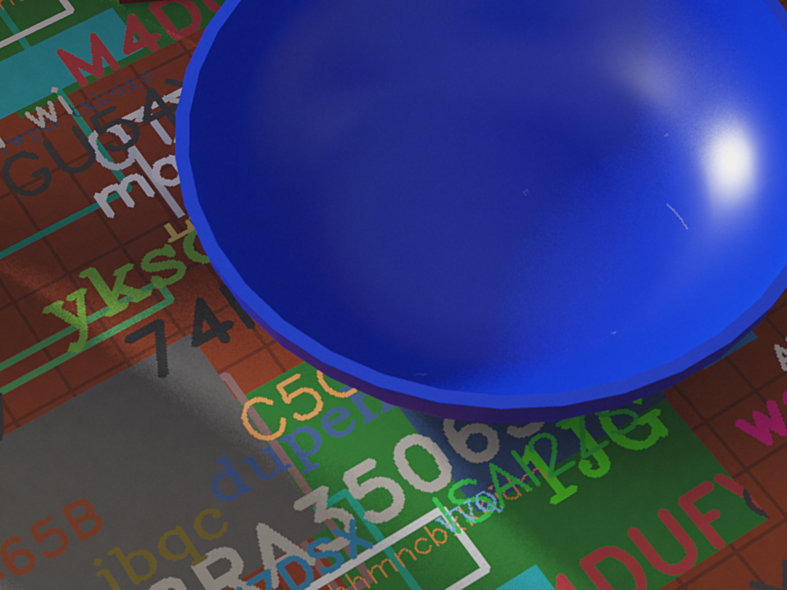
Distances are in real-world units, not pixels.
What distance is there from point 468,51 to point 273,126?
0.180 ft

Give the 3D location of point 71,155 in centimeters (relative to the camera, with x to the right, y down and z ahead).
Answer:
(-7.8, -3.4, 46.2)

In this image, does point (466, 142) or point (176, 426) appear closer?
point (176, 426)

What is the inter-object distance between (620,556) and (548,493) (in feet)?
0.069

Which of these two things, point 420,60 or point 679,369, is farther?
point 420,60

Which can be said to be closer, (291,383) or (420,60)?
(291,383)

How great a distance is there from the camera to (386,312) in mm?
432

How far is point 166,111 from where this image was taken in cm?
46.9

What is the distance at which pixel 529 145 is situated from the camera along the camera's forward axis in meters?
0.457

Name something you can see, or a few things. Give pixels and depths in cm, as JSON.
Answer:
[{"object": "bowl", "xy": [493, 191], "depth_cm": 45.0}]

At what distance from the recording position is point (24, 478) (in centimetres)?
41.5

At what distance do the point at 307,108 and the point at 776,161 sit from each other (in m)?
0.111

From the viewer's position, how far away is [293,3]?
45.1 cm

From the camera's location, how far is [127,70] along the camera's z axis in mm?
476

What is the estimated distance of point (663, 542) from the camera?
1.329 feet

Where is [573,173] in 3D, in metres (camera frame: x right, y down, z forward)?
(0.043, -0.029, 0.452)

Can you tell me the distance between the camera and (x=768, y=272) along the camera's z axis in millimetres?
411

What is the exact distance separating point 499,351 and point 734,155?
7.3 centimetres
